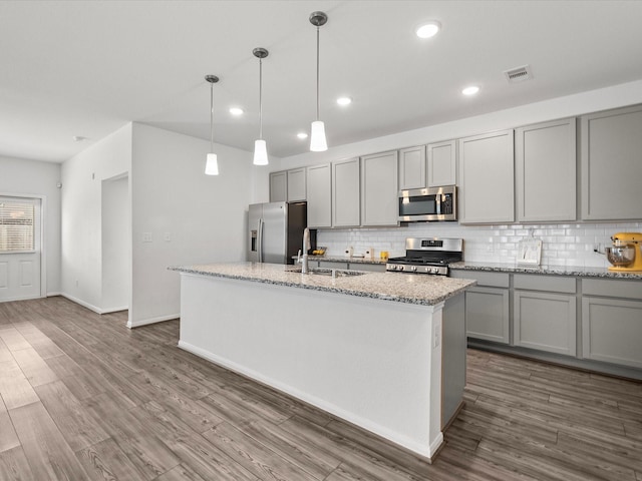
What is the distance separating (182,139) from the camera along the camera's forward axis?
4.79 m

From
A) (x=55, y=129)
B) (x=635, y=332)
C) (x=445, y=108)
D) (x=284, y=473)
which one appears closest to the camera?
(x=284, y=473)

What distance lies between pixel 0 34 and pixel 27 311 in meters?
4.52

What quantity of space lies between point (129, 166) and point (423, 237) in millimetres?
3908

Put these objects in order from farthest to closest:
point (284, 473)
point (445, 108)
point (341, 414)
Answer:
1. point (445, 108)
2. point (341, 414)
3. point (284, 473)

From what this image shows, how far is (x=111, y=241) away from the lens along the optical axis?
5.11m

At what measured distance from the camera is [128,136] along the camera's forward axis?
14.3 feet

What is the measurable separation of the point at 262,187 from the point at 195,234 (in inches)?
58.8

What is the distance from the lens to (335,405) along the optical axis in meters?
2.22

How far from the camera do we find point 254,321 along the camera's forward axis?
2.77m

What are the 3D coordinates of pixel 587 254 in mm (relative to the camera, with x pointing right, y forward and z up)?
(2671, 3381, -136)

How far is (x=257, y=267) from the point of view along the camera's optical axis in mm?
3258

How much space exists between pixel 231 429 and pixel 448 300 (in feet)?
5.08

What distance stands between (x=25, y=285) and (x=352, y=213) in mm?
6180

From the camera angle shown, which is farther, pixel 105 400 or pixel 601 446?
pixel 105 400

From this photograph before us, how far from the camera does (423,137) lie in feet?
14.4

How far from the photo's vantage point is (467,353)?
3.52m

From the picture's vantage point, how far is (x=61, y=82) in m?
3.19

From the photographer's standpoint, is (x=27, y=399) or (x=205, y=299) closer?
(x=27, y=399)

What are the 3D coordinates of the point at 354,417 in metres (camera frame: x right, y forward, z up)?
(0.21, 2.12, -1.11)

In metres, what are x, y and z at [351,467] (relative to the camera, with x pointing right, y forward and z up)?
(0.16, 1.73, -1.17)

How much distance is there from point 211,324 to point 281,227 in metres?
2.13

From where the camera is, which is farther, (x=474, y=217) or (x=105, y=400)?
(x=474, y=217)
